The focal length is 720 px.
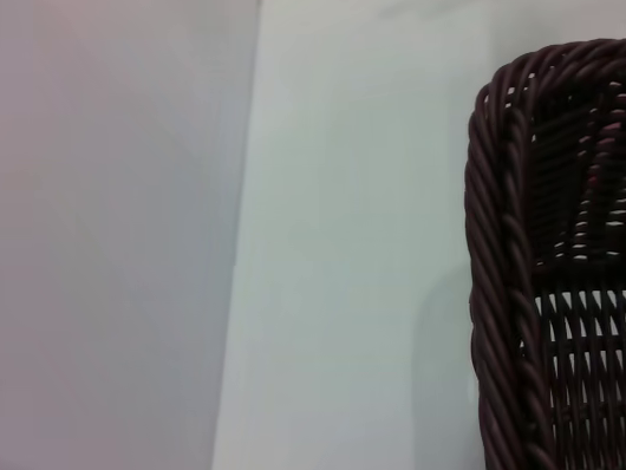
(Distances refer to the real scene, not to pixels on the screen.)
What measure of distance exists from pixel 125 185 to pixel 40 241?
7.0 cm

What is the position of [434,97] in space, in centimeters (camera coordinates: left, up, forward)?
(-8.1, 9.2, 48.1)

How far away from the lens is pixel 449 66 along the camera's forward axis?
489 millimetres

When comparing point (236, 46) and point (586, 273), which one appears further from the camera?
point (236, 46)

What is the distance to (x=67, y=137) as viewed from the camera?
322 millimetres

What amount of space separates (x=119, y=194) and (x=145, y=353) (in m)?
0.078

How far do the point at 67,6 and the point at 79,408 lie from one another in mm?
183

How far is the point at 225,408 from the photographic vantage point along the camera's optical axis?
1.319 feet

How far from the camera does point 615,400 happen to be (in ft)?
1.046

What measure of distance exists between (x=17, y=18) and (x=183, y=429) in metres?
0.204

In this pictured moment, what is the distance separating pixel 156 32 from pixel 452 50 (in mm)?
200

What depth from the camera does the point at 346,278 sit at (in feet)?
1.406

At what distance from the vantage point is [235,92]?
1.647ft

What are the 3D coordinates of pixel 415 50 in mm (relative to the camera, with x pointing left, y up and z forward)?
(-71, 129, 505)

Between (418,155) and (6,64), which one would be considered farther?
(418,155)

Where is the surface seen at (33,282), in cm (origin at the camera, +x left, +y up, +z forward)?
(10.9, -1.9, 28.6)

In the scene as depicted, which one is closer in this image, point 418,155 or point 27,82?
point 27,82

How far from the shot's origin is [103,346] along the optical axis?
31.9cm

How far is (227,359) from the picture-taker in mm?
415

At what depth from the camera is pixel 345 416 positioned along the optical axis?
38.5 centimetres
